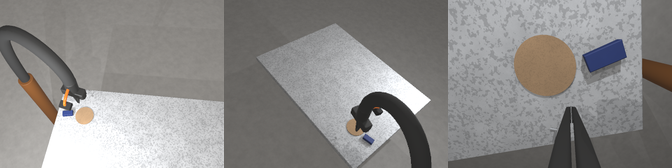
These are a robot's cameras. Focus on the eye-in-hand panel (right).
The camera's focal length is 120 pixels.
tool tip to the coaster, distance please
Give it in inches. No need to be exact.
The coaster is 3 in away.
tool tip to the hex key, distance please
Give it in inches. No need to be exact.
The hex key is 4 in away.
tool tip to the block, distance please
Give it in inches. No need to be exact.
The block is 3 in away.
